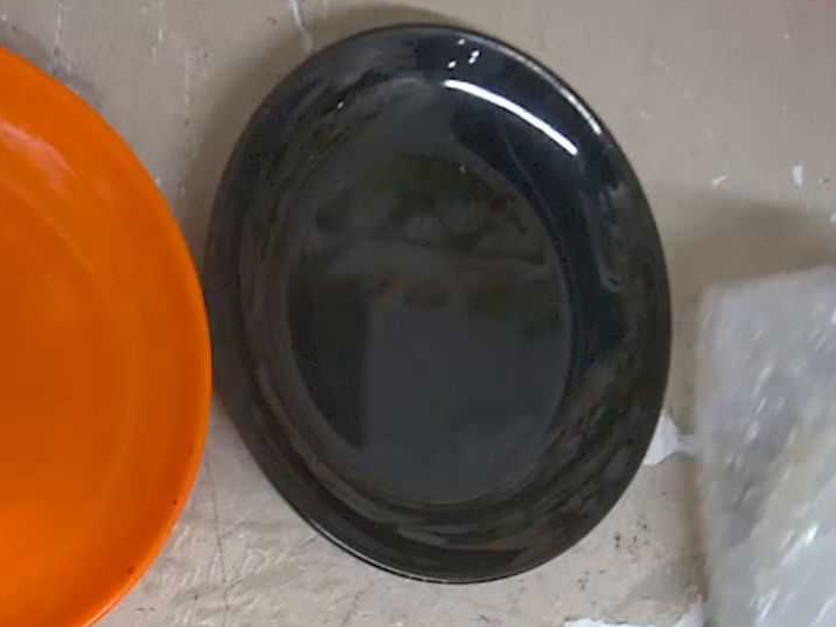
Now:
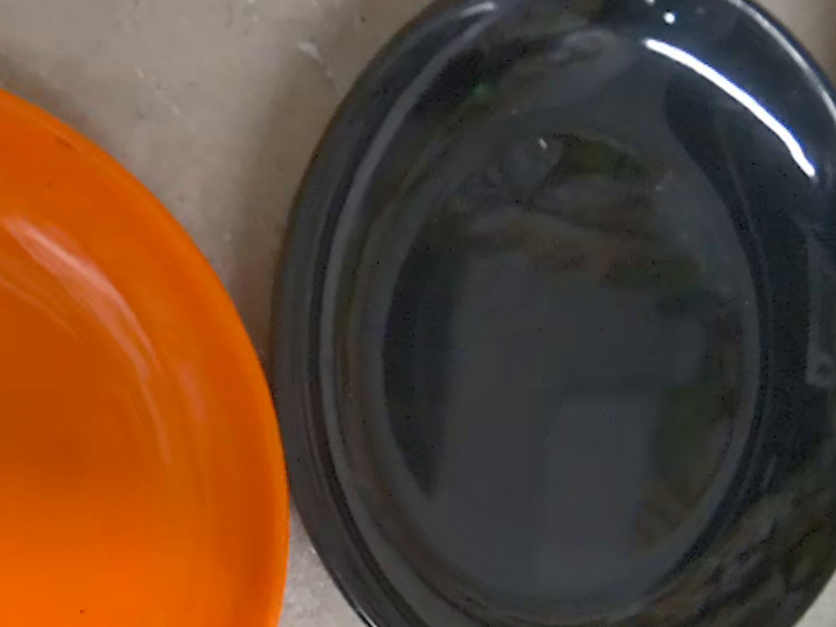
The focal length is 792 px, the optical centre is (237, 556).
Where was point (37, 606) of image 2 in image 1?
out of view
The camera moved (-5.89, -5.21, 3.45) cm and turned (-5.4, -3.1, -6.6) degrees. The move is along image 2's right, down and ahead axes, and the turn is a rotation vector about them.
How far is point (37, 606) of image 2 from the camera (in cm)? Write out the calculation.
Same point in image 1: out of view, so can't triangulate
Depth ~ 15.9 cm
